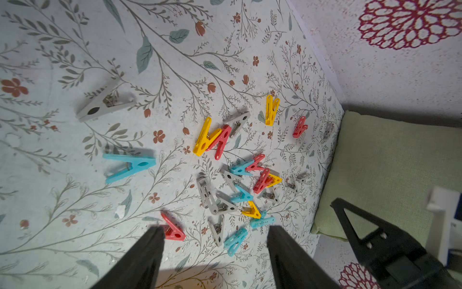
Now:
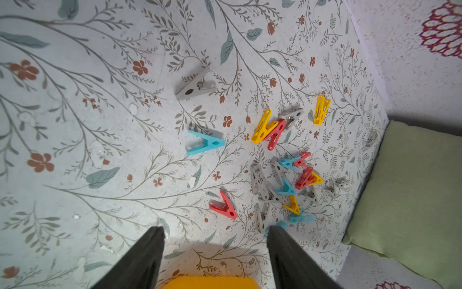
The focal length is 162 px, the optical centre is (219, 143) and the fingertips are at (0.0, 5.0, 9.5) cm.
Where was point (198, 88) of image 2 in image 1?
[107, 105]
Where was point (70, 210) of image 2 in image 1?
out of view
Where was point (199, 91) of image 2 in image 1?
[110, 108]
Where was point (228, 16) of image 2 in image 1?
[140, 17]
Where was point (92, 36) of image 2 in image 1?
out of view
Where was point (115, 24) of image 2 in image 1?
out of view
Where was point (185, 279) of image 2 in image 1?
out of view
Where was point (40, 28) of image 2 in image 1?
out of view
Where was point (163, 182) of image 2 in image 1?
[78, 219]
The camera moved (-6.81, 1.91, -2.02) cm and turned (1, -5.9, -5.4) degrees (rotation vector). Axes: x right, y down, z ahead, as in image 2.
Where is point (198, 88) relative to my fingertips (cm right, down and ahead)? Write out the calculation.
Same point in image 1: (107, 105)
Lens distortion: small
Without the rotation = (107, 105) rotated by (-1, 5.9, 5.4) degrees = (134, 101)
Shift in x = 134 − 198 = -64 px
Pixels from centre = 134 − 219 = -85 px
Depth = (focal length × move right − pixels from centre × move ahead) / shift = (162 × (-6.81) − (-85) × (-2.02)) / (-64) = (-1103.22 − 171.7) / (-64) = -1274.92 / (-64) = 19.9 cm
Right of the camera ≈ -2.6 cm
Down from the camera ≈ -6.3 cm
From the fingertips = (right, down, depth) − fingertips = (-2.6, -6.3, 19.9) − (0.0, 5.0, 9.5) = (-2.6, -11.3, 10.4) cm
Between the fingers? no
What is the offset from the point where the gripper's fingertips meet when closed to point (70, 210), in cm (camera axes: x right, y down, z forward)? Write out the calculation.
Same point in image 1: out of view, so can't triangulate
Depth by eye ≈ 16.3 cm
Right of the camera ≈ -15.1 cm
Down from the camera ≈ 6.4 cm
From the fingertips = (right, down, depth) − fingertips = (-15.1, 6.4, 16.3) − (0.0, 5.0, 9.5) = (-15.1, 1.4, 6.8) cm
Between the fingers? no
